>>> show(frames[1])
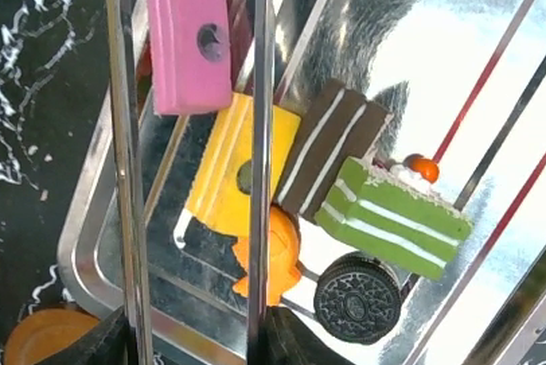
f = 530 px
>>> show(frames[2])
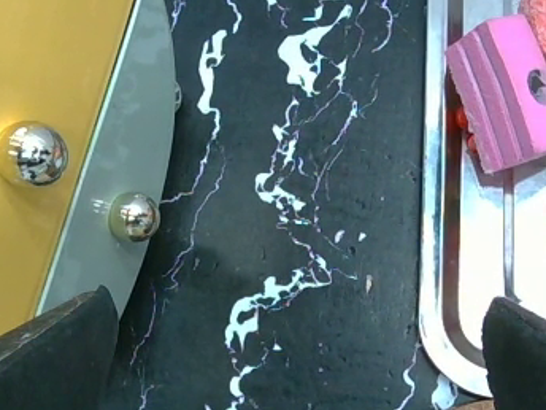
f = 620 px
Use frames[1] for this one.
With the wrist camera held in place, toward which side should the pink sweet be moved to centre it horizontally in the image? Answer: Right
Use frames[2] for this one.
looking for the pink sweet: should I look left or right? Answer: Right
